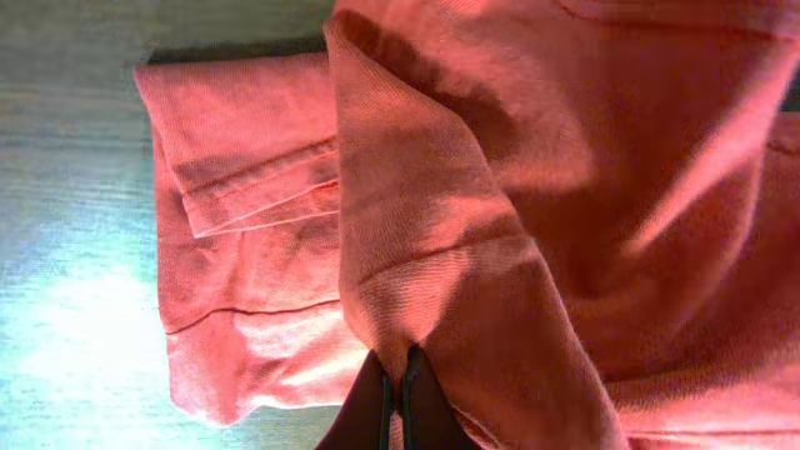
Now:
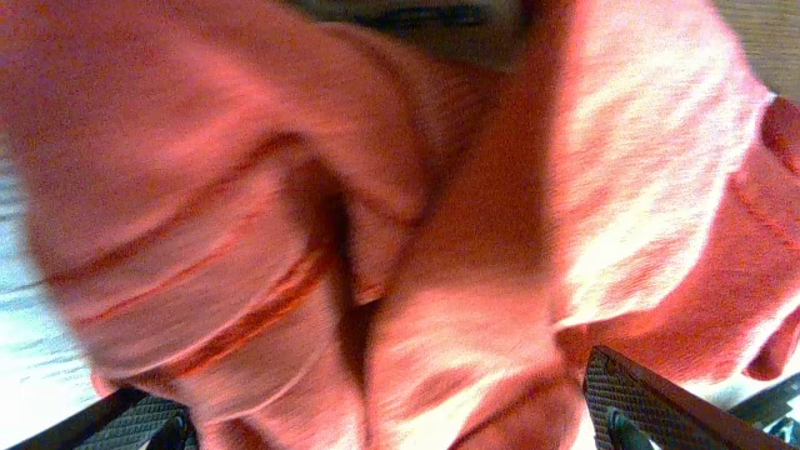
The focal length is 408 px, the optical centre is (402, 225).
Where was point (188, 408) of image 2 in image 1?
moved
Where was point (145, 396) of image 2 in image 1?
on the gripper
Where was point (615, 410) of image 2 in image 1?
on the gripper
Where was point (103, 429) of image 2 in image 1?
on the gripper
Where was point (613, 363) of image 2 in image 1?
on the gripper
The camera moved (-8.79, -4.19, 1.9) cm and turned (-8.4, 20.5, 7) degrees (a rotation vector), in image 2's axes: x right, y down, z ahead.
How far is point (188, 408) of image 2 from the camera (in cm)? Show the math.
Same point in image 1: it moved, so can't triangulate
Depth by eye ≈ 8.3 cm
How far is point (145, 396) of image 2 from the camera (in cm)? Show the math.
Same point in image 1: it moves with the camera, so can't triangulate
Depth by eye ≈ 7.2 cm
